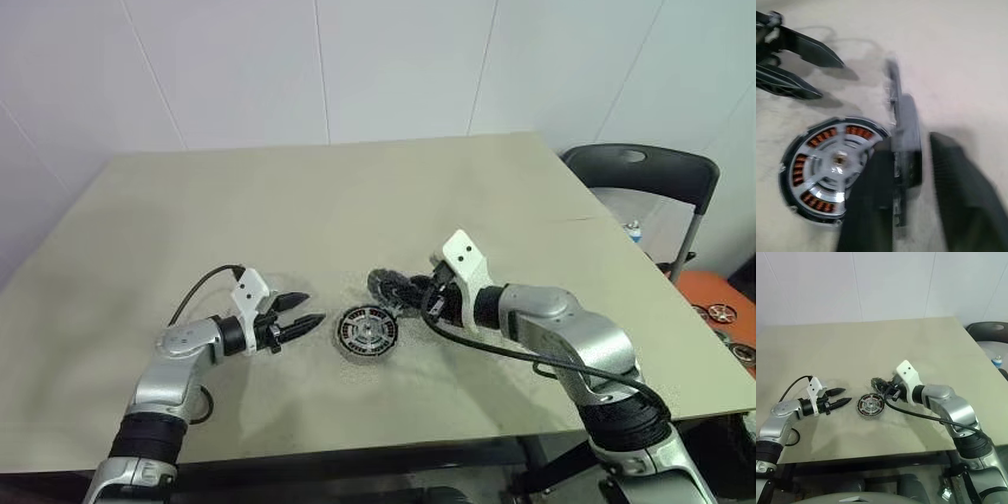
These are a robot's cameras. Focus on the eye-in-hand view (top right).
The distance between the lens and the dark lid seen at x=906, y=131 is 9.2 cm.
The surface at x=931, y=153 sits 8.8 cm from the camera.
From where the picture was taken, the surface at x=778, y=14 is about 22.1 cm away.
